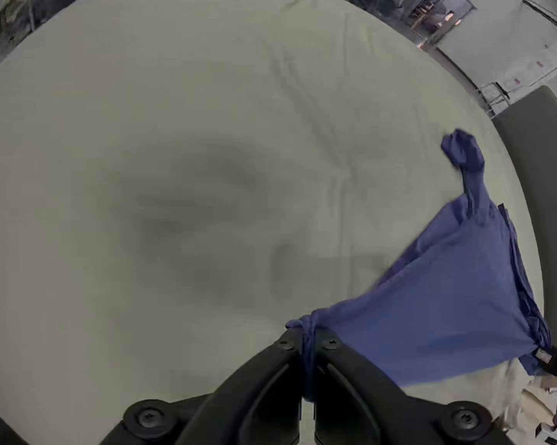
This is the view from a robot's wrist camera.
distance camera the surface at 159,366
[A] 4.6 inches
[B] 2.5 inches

A

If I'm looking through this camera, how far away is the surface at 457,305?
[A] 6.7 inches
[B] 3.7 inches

A

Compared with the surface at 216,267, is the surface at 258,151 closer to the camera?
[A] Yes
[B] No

B

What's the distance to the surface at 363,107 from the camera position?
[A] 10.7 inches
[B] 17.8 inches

A

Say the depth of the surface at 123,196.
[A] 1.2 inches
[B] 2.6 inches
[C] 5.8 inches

C

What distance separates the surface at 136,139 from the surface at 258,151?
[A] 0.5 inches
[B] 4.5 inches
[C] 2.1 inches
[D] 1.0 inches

B

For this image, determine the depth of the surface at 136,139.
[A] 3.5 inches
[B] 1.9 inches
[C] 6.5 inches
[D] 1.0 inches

C

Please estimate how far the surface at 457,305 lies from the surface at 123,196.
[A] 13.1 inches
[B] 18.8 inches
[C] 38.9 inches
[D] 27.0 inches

A

